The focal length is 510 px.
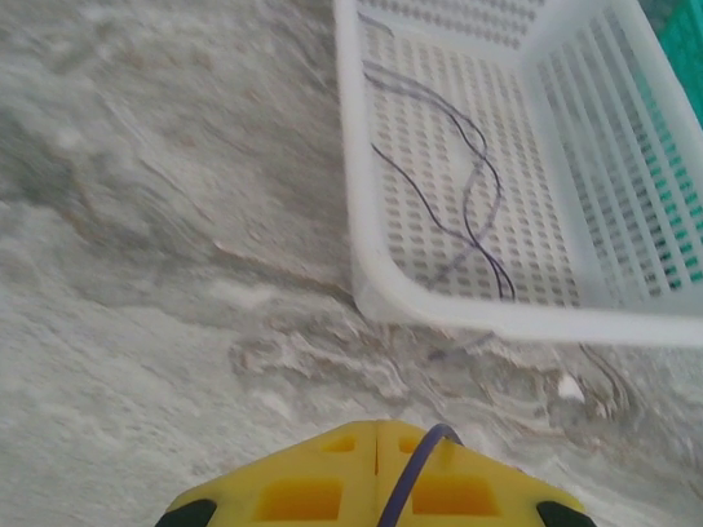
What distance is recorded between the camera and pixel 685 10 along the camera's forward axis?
1.496 ft

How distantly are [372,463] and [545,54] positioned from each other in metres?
0.48

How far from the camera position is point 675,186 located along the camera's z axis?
340 millimetres

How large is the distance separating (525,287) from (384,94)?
18.2 cm

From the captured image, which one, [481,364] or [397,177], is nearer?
[481,364]

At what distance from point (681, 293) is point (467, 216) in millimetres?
149

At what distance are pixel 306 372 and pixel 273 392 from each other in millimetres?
22

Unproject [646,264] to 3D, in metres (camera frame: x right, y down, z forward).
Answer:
(0.206, 0.000, 0.345)

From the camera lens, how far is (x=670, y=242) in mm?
336

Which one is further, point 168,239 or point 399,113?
point 399,113

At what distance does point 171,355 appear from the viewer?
262 mm

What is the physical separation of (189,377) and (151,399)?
0.79 inches

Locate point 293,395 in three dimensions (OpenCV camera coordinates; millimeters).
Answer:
(-31, 71, 274)

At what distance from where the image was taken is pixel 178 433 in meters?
0.25

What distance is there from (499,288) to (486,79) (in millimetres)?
212

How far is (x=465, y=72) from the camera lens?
0.44m

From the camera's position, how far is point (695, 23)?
0.43m

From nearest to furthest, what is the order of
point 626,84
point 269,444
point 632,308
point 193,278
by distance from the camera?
point 269,444
point 193,278
point 632,308
point 626,84

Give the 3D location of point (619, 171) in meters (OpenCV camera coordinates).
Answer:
(0.205, -0.071, 0.378)

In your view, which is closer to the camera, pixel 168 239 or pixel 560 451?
pixel 168 239

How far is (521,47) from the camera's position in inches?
18.38

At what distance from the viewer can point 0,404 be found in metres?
0.23

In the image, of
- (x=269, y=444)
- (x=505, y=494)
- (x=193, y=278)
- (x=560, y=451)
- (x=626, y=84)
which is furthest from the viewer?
(x=626, y=84)
